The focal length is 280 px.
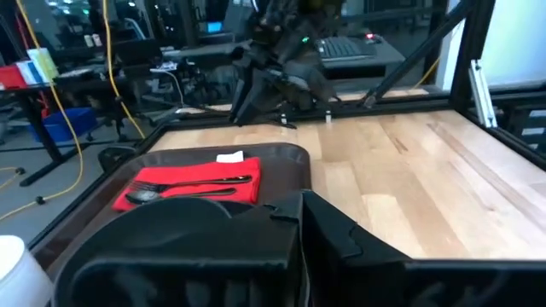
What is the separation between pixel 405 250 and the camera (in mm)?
317

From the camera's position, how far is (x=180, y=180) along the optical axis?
0.476m

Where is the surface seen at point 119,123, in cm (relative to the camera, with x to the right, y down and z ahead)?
(-179.2, -37.9, 314.2)

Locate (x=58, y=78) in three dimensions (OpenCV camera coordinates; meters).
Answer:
(-1.449, -0.517, 1.825)

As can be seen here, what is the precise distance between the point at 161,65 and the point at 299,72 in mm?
1887

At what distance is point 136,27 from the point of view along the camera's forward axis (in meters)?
2.809

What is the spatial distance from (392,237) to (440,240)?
2.14 inches

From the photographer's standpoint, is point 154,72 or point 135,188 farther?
point 154,72

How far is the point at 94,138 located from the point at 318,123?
3111 mm

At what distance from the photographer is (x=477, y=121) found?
582mm

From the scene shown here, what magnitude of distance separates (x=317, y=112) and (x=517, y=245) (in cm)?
45.6

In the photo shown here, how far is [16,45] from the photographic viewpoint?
2.919 meters

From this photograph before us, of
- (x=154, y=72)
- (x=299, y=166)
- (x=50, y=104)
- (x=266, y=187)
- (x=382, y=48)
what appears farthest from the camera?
(x=50, y=104)

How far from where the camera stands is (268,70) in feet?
1.118

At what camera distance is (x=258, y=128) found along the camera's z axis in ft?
2.219

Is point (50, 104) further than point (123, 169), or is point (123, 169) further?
point (50, 104)

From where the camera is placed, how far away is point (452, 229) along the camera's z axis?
33.7 cm

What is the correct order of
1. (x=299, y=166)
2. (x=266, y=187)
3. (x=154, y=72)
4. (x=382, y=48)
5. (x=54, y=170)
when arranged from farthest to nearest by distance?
(x=54, y=170) → (x=154, y=72) → (x=382, y=48) → (x=299, y=166) → (x=266, y=187)

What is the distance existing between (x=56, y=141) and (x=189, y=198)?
324.2 cm

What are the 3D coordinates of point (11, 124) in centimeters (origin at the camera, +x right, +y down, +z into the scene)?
(-314.2, -38.5, 326.0)

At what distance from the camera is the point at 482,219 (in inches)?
13.61

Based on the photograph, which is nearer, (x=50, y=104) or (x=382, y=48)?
(x=382, y=48)

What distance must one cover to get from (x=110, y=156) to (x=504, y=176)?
2.344 ft
